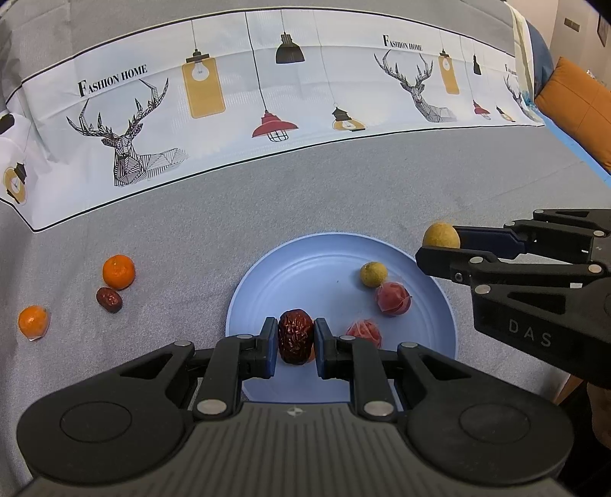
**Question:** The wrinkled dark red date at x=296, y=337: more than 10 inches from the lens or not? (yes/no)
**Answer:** no

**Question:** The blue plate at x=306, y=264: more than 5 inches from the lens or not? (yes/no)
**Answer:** yes

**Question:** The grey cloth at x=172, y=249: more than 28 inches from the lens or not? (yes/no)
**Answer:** no

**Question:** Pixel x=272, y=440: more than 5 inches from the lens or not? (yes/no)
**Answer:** no

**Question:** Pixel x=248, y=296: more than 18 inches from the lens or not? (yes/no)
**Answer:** no

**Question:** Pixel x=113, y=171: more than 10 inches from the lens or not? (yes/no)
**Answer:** yes

